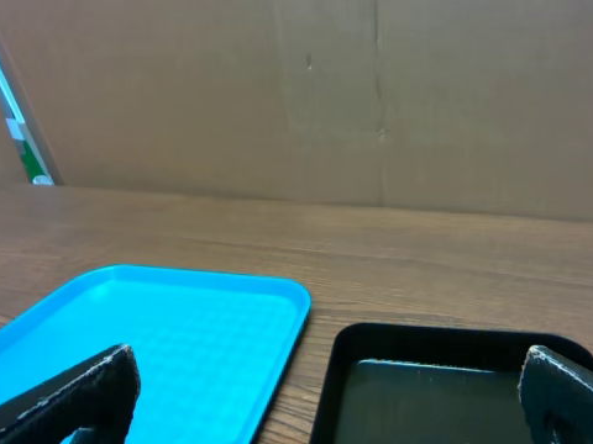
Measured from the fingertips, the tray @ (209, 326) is 33.6cm away.
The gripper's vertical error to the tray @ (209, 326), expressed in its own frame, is 19.2cm down.
